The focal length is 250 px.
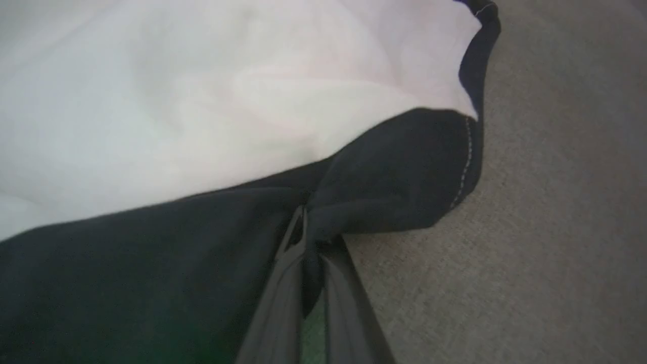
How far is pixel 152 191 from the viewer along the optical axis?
10.3cm

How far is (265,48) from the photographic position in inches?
5.36

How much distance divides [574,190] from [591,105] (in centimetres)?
8.9

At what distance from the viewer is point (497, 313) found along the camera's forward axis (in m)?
0.100

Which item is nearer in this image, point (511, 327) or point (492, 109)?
point (511, 327)

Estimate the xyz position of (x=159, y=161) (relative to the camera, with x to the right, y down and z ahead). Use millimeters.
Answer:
(-70, -7, 108)

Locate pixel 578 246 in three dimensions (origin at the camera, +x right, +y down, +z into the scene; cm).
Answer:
(13.2, 3.6, 12.1)

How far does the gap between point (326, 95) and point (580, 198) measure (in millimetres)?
153

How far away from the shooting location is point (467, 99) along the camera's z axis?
14.3 centimetres

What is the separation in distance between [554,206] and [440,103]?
0.264ft

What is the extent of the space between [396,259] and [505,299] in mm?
51

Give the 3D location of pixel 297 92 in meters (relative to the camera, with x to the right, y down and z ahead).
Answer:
(-0.012, -0.043, 0.127)

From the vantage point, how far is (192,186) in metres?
0.106

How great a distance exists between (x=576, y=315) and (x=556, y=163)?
0.266 feet

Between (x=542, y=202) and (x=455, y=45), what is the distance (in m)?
0.109

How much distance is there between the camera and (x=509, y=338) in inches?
3.81

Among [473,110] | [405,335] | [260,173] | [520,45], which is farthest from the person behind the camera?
[520,45]

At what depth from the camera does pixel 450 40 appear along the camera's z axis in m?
0.162

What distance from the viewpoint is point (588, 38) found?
0.211 metres

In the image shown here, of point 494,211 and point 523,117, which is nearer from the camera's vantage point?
point 494,211

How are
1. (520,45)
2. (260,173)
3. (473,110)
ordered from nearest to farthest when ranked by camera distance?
(260,173), (473,110), (520,45)

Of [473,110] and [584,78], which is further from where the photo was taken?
[584,78]

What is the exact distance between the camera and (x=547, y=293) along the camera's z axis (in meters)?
0.108
